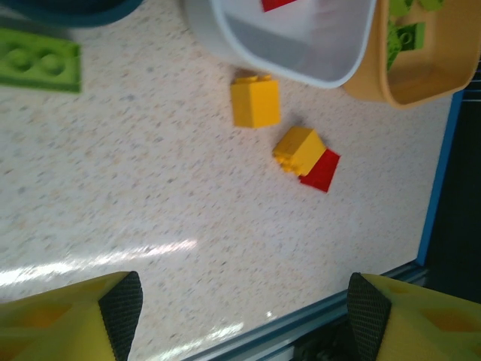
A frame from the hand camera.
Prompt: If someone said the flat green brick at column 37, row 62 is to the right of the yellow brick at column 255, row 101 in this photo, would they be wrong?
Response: Yes

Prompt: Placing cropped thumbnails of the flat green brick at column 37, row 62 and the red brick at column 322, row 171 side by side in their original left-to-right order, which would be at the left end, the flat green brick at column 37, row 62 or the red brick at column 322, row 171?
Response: The flat green brick

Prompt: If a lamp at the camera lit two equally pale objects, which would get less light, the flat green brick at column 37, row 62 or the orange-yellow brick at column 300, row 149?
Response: The orange-yellow brick

